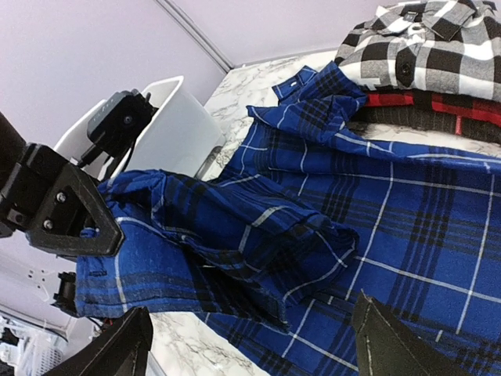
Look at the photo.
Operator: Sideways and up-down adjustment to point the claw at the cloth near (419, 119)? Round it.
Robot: right by 22 centimetres; up by 4 centimetres
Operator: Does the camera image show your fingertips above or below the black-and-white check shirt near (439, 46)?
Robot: below
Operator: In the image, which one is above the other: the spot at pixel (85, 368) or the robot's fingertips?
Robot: the robot's fingertips
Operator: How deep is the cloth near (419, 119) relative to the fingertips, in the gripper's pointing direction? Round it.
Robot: 23 centimetres
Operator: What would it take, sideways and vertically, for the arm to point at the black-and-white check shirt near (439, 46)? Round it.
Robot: right by 22 centimetres; up by 13 centimetres
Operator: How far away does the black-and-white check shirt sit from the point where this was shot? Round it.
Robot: 22 centimetres
